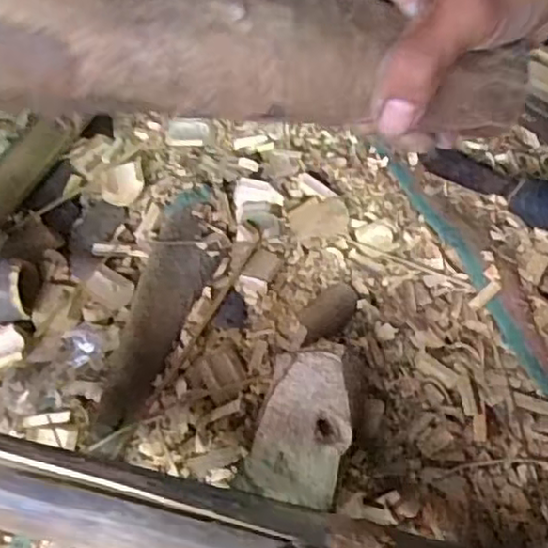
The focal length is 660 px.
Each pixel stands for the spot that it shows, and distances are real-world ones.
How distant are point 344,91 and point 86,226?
0.48 meters

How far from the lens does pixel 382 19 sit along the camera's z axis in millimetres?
272

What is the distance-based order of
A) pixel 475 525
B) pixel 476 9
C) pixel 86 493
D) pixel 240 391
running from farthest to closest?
1. pixel 240 391
2. pixel 475 525
3. pixel 86 493
4. pixel 476 9

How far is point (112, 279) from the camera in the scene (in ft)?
2.08

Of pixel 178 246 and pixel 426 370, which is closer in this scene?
pixel 426 370

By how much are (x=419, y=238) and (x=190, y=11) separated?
1.460 ft

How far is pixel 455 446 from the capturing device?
541mm

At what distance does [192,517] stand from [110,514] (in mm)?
51

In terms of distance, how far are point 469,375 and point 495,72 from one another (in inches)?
13.80

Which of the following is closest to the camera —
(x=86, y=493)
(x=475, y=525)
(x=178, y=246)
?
(x=86, y=493)

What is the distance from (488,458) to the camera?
0.54m

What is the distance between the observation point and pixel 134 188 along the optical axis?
70.5cm

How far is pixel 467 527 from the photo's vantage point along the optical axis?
0.50 m

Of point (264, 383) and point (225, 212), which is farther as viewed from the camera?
point (225, 212)

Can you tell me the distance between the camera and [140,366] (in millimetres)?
575

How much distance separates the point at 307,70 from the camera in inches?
10.28

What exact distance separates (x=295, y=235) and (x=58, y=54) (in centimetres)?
43.5

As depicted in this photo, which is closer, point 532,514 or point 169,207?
point 532,514

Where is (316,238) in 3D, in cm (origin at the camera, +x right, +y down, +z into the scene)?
(4.4, -3.7, 66.4)

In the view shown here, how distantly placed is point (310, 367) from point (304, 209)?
8.09 inches

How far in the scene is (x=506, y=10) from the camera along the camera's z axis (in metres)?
0.25

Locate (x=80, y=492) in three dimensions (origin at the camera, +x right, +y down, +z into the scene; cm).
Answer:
(-12.2, 13.7, 43.7)

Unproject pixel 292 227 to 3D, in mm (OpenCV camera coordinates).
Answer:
(20, -49, 672)
